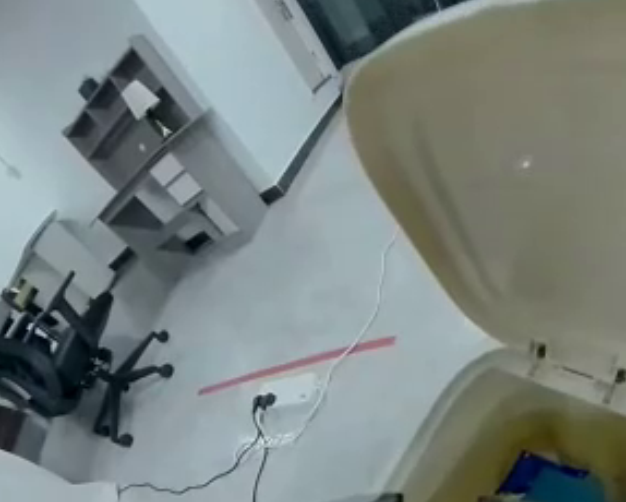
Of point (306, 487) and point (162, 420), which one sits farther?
point (162, 420)

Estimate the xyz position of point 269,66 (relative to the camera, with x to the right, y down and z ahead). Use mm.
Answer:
(-419, -1509, 2803)

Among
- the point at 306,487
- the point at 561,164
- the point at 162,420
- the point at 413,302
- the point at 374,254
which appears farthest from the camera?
the point at 162,420

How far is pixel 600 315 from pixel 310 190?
2005mm

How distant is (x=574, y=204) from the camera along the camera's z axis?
90 mm

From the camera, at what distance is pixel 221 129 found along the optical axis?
2164mm

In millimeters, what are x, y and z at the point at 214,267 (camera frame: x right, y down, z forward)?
(-609, 88, 2161)

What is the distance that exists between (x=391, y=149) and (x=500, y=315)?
147 millimetres

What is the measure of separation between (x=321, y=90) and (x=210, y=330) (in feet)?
9.295

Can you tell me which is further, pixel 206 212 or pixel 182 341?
pixel 206 212

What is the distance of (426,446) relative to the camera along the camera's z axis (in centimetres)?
22.5

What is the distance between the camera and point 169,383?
1539 millimetres

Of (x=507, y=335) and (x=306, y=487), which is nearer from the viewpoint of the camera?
(x=507, y=335)

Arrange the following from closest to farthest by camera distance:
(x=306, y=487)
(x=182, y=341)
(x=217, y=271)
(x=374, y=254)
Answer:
(x=306, y=487)
(x=374, y=254)
(x=182, y=341)
(x=217, y=271)

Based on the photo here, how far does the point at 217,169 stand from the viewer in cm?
209.1

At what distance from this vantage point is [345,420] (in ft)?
2.487

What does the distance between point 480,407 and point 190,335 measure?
168.6 centimetres

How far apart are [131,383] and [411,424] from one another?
1.741m

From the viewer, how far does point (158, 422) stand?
138.3 centimetres

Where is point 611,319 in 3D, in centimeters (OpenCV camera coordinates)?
(14.6, 2.7, 11.7)

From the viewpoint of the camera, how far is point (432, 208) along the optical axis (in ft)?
0.501

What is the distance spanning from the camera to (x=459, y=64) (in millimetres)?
85

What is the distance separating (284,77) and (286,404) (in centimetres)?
282.1
